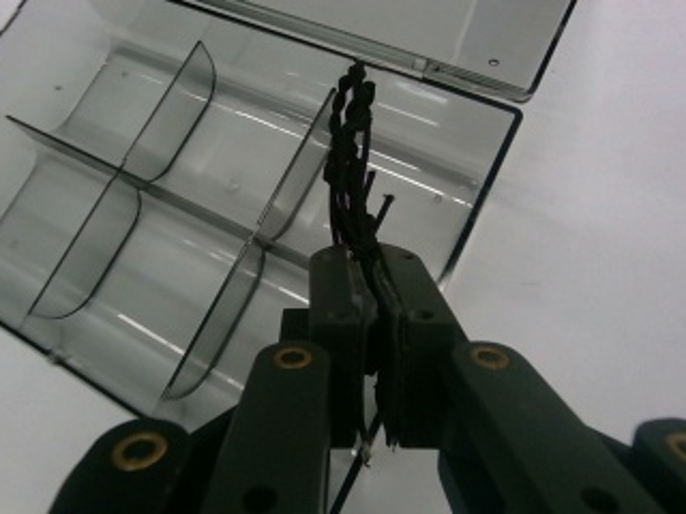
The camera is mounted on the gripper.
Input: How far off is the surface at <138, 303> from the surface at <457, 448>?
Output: 14.2 centimeters
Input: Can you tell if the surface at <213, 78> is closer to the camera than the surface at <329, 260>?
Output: no
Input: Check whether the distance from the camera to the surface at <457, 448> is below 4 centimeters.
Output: no
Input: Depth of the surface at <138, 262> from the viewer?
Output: 17.9 centimeters
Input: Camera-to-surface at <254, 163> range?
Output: 18.3 centimeters
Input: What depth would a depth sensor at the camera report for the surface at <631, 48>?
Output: 18.0 centimeters
